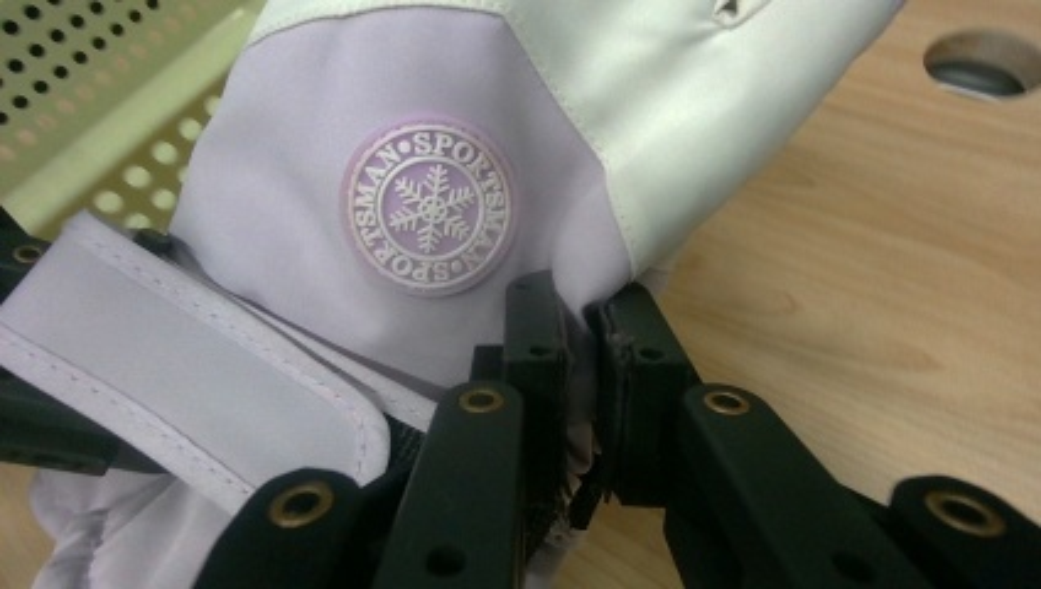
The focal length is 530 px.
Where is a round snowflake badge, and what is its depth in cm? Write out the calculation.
Pixel: (428, 207)
Endpoints: (347, 207), (511, 207)
Size in the image = 511 − 347 = 164 px
Actual size ≈ 2.9 cm
Depth = focal length × actual size ÷ size in the image = 530 × 2.9 ÷ 164 = 9.4 cm
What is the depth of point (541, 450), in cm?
8.1
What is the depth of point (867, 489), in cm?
17.8
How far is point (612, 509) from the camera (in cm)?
19.0
